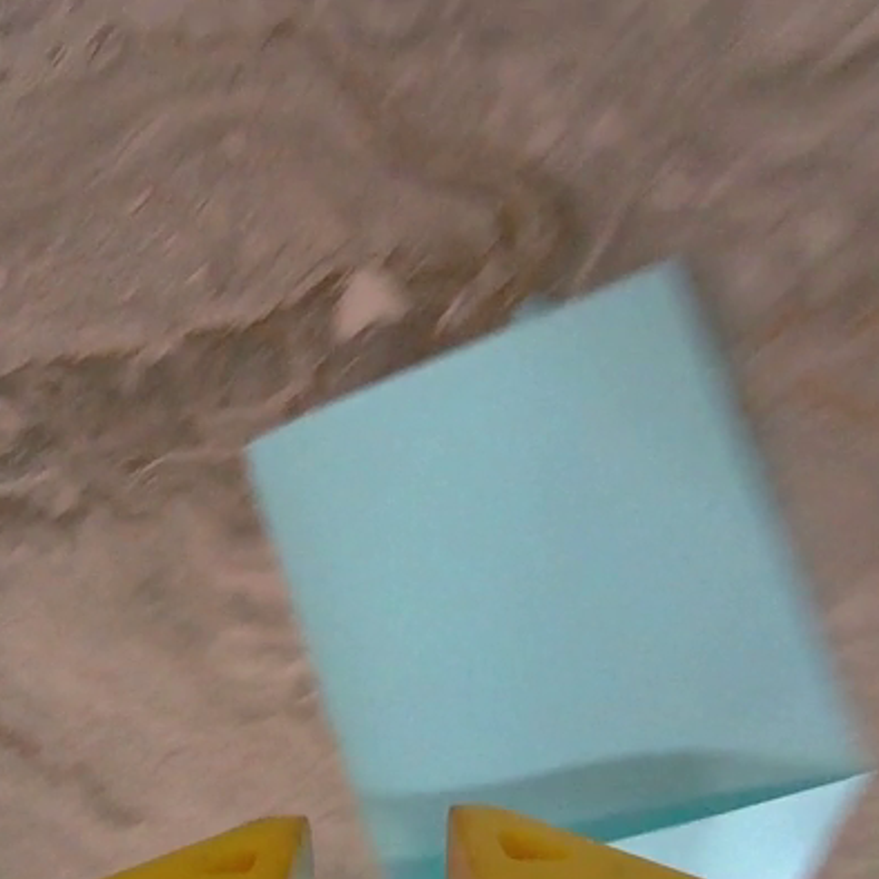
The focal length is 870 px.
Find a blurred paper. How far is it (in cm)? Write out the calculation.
Pixel: (547, 592)
Endpoints: (340, 740), (795, 569)
Size in the image = sqrt((795 - 340)**2 + (740 - 569)**2) = 486 px
Physical size ~ 9.7 cm
Depth = focal length * physical size / size in the image = 870 * 9.7 / 486 = 17.4 cm
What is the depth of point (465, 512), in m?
0.180
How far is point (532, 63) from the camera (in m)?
0.198
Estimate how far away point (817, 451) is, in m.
0.158
